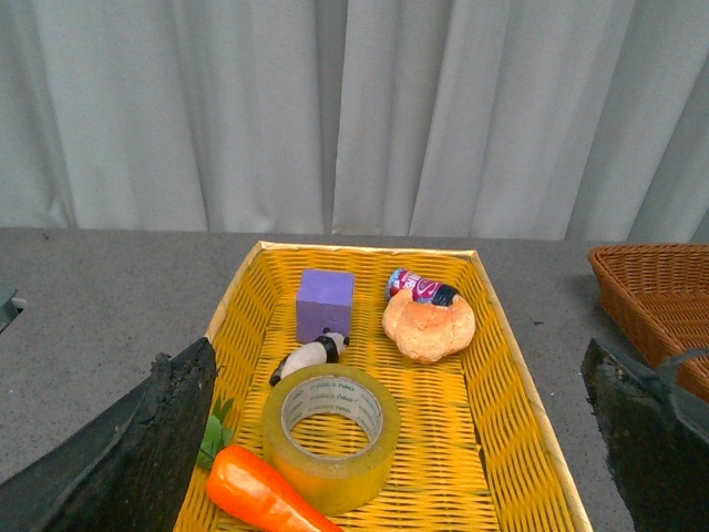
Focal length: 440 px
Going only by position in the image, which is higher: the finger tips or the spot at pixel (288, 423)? In the image, the finger tips appear higher than the spot at pixel (288, 423).
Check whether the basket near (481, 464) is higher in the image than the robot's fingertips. No.
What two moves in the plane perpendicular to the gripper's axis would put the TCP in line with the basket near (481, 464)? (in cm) It's 10.0 centimetres right and 26.7 centimetres down in the gripper's frame.
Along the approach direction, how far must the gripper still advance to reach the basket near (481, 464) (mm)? 167 millimetres forward.
